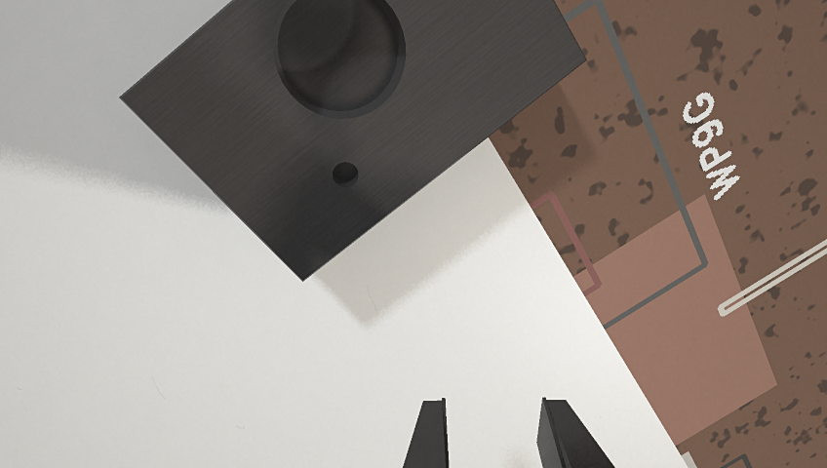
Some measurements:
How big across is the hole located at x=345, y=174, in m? 0.007 meters
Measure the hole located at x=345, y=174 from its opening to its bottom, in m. 0.008 meters
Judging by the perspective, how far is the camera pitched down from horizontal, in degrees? 67°
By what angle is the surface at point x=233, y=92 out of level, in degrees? 0°
